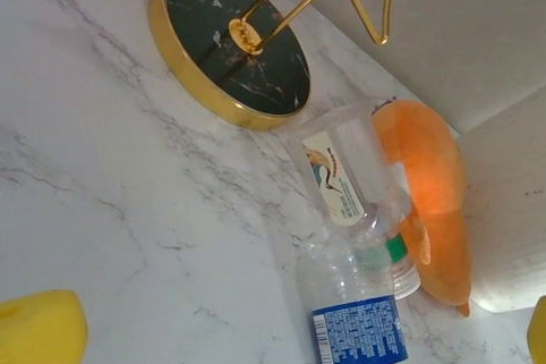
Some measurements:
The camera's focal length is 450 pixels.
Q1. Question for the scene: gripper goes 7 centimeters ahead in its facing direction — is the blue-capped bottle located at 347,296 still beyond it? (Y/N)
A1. Y

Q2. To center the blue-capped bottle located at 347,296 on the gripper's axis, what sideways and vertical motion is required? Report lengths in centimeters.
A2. right: 2.6 centimeters, down: 13.8 centimeters

